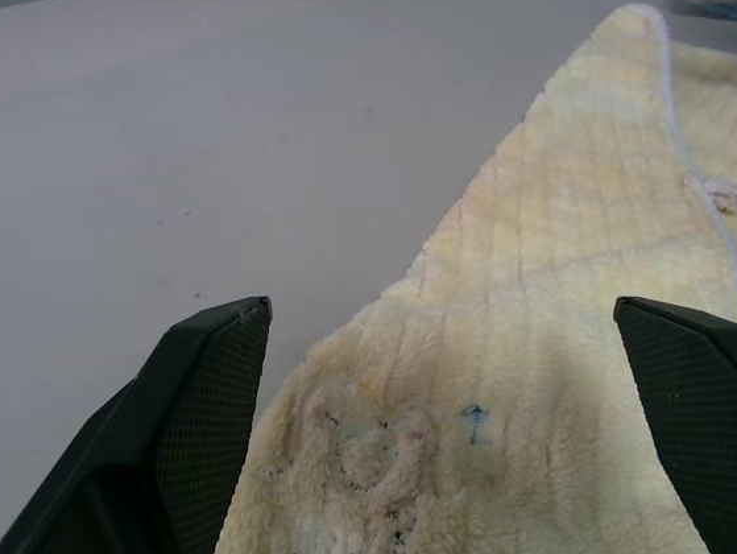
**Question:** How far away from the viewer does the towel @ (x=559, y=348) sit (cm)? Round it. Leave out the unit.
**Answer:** 17

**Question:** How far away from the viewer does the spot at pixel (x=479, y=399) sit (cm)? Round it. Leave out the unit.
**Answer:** 15

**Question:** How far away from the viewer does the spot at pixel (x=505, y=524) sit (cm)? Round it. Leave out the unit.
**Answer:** 13

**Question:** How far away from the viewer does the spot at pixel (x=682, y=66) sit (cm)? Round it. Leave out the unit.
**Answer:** 33

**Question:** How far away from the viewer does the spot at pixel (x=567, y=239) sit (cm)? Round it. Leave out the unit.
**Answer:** 21

